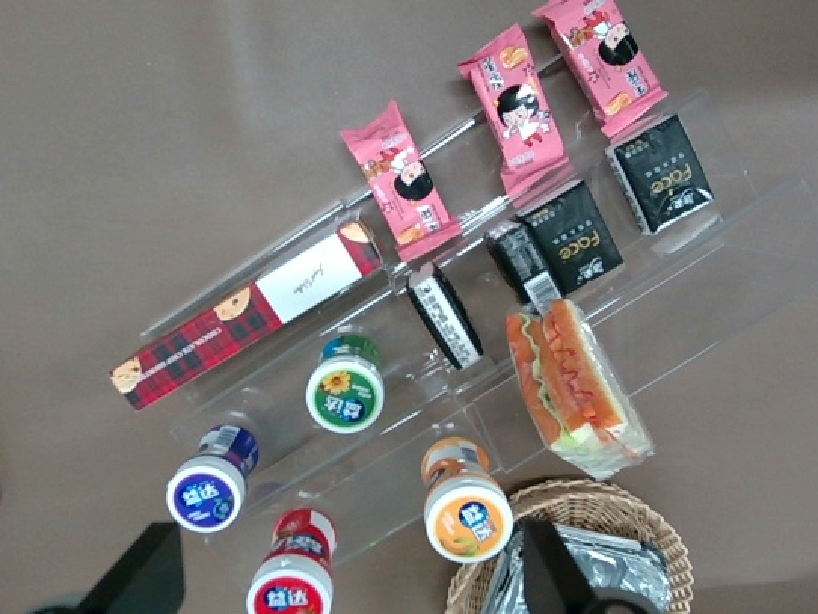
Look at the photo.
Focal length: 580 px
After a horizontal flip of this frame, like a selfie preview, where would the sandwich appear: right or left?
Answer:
left
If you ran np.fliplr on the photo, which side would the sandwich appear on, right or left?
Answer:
left
